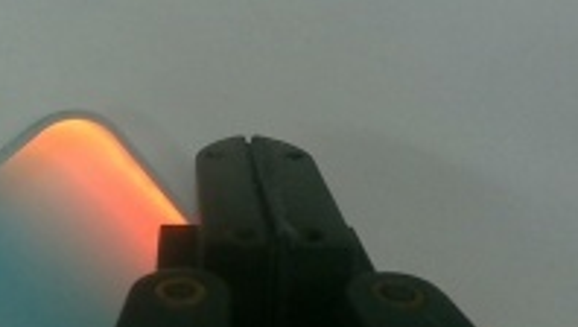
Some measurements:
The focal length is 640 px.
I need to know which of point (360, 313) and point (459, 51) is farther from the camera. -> point (459, 51)
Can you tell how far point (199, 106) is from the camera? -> approximately 12.9 cm
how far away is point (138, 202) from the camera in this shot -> approximately 12.2 cm
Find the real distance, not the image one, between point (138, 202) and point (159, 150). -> approximately 1.1 cm
